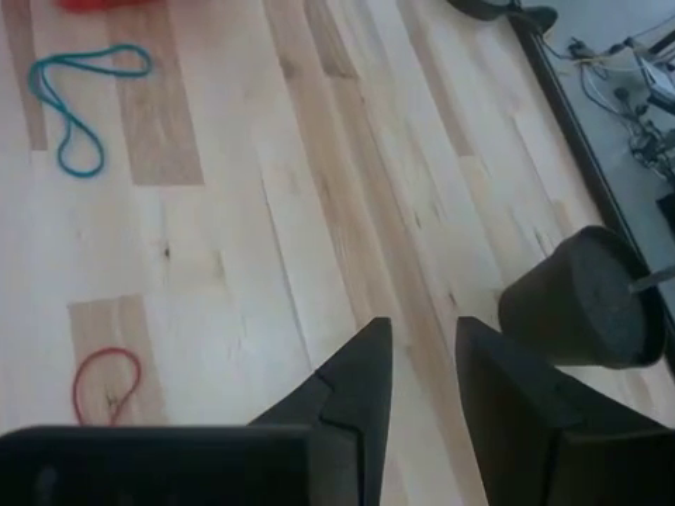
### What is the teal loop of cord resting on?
The teal loop is resting on the wooden plank surface.

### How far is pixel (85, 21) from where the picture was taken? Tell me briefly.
Approximately 13.6 inches.

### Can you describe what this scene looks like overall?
A black gripper reaches in over a light wooden surface made of long planks in different shades. Two thin loops, one teal and one red, lie on the left, and a dark pot-like container is on the right. Beyond the dark edge of the wood, a jumble of wires and small parts sits on a grey surface.

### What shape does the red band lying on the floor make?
A rough, open loop

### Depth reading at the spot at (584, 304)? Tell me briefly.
Roughly 13.2 inches from the viewpoint.

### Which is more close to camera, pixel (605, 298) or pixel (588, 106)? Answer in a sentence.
Pixel (605, 298) is closer.

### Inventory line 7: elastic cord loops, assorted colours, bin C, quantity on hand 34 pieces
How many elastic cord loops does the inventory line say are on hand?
34 pieces

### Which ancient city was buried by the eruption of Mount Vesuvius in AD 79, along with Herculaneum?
Pompeii was buried by the eruption along with Herculaneum.

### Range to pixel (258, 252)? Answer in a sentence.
The camera is 13.2 inches from pixel (258, 252).

